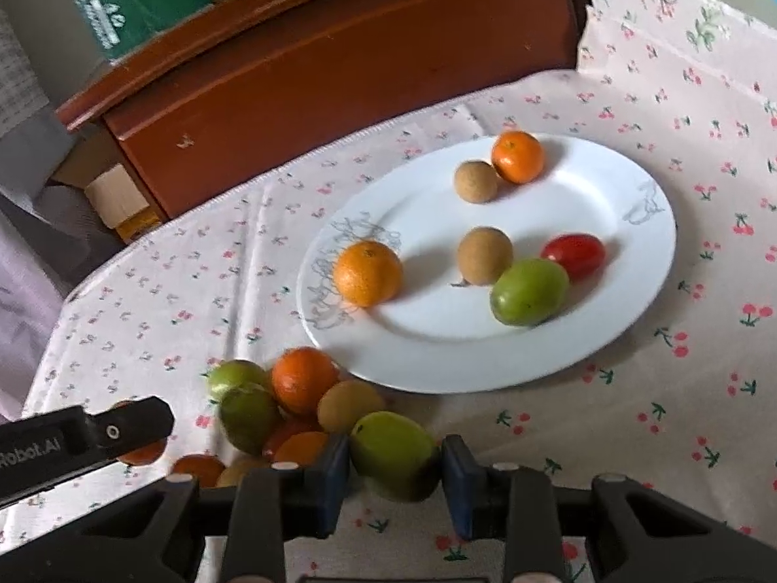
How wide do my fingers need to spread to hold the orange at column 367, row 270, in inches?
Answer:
It measures about 1.4 inches.
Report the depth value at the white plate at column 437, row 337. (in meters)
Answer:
0.224 meters or so.
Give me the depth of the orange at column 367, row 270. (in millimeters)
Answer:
Estimated at 238 millimeters.
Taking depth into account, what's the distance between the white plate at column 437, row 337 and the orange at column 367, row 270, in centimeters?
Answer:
Estimated: 4.8 centimeters.
